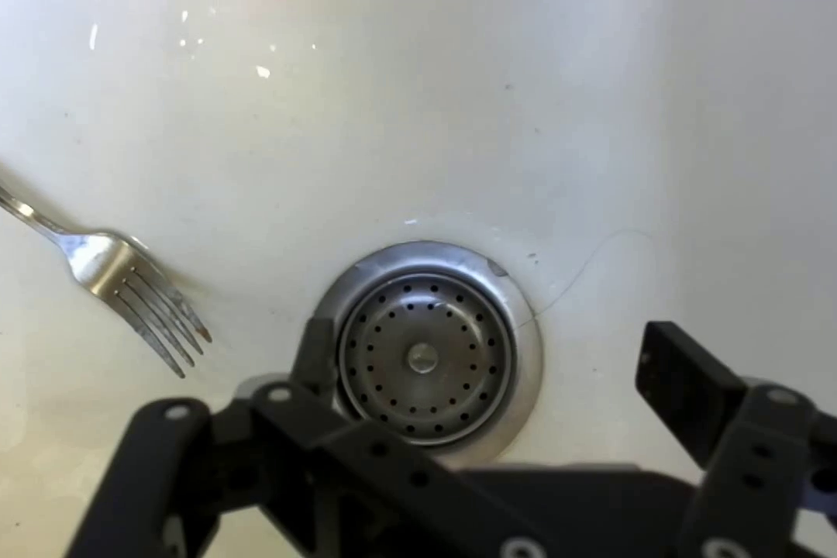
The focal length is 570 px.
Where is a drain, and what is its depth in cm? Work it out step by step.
Position in the image: (527, 364)
Opposite edges: (324, 294), (538, 394)
Size in the image = sqrt((538 - 324)^2 + (394 - 294)^2) = 236 px
Real size ≈ 11.0 cm
Depth = focal length * real size / size in the image = 570 * 11.0 / 236 = 26.6 cm
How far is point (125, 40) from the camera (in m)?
0.238
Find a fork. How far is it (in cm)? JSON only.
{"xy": [99, 263], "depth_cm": 24.3}
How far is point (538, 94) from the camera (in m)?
0.252
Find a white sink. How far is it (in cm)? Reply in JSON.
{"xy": [380, 139], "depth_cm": 25.0}
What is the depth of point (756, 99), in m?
0.257
